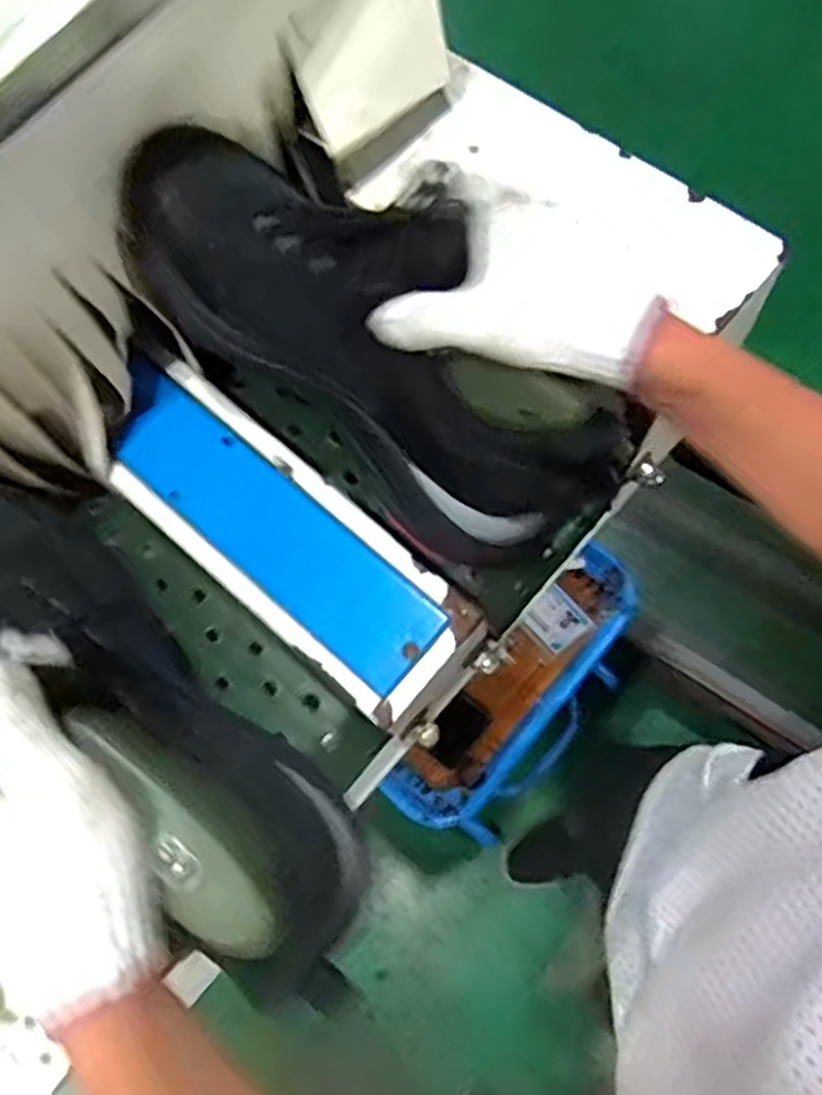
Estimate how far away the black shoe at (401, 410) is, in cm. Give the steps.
Edges: (161, 127), (580, 512)
Real span across the view ≈ 33.1 cm
Span in the image = √((580 − 161)² + (512 − 127)²) = 569 px
Focal length ≈ 770 px
Distance from the camera = focal length × real span ÷ span in the image = 770 × 33.1 ÷ 569 = 44.8 cm
